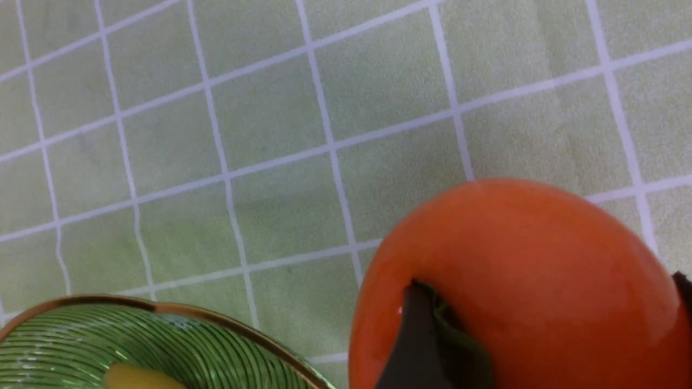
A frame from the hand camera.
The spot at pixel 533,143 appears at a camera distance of 0.168 meters.
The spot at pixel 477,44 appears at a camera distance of 0.173 meters.
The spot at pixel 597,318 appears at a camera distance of 0.088 meters.
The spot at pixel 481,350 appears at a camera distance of 0.092 meters.
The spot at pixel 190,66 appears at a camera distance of 0.217 meters.
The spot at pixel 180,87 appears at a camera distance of 0.219 meters.
